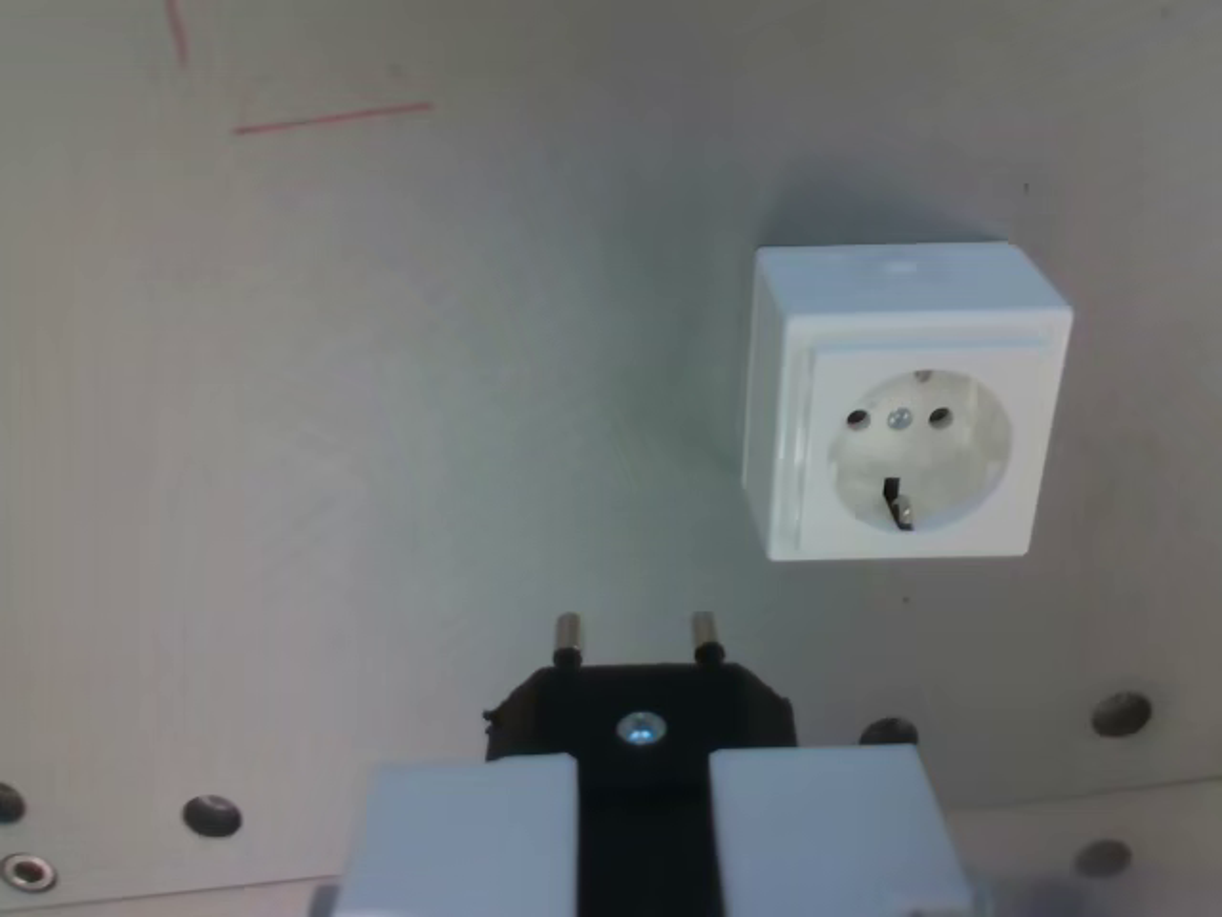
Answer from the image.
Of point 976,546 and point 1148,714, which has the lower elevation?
point 1148,714

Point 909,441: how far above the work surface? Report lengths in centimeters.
3.5cm

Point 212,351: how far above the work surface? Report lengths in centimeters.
0.0cm

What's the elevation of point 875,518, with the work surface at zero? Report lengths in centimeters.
4.8cm

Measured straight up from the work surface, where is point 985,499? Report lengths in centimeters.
5.0cm

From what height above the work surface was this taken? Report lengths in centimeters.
27.7cm

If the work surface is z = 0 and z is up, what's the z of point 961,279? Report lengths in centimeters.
2.7cm

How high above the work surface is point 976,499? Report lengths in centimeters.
4.8cm

